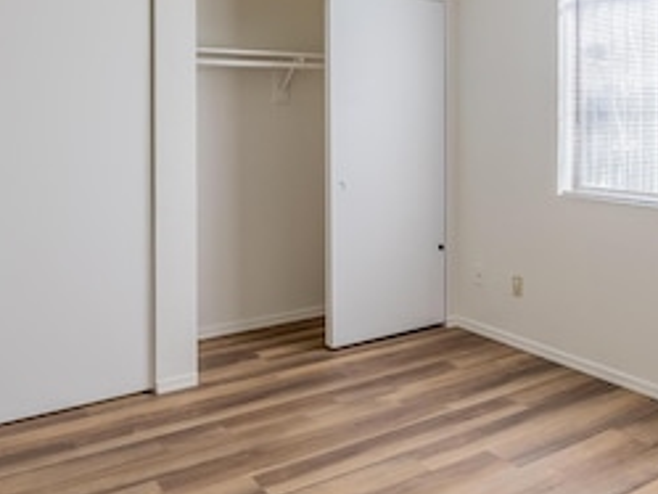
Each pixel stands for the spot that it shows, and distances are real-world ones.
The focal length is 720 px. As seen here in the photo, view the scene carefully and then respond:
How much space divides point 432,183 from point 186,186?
151 cm

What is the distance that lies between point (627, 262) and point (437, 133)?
155 cm

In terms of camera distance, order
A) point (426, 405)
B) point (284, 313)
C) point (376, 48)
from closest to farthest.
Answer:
point (426, 405) → point (376, 48) → point (284, 313)

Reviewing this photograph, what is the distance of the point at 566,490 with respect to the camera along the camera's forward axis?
2655mm

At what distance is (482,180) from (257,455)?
2.11 m

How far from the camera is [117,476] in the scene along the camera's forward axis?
3090 millimetres

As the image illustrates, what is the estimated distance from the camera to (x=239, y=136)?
4.70m

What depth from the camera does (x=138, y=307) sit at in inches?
152

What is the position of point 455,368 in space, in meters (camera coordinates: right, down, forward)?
(0.71, 0.64, 3.96)

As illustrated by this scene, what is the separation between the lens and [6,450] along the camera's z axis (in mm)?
3404

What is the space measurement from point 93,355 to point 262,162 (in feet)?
5.17

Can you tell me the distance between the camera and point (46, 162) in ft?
11.7

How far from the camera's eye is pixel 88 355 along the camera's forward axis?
149 inches

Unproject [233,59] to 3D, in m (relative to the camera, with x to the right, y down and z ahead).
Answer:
(-0.54, -1.15, 4.47)

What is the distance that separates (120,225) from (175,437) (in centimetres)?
104

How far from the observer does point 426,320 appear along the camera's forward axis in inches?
184

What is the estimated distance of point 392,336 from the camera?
179 inches

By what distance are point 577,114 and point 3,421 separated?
307 cm

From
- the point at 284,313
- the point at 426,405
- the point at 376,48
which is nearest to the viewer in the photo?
the point at 426,405

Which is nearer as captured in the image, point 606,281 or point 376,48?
point 606,281

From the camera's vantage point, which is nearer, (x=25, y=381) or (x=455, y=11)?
(x=25, y=381)

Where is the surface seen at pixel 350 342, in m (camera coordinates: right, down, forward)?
(0.17, 0.54, 4.43)

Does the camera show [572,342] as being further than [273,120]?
No
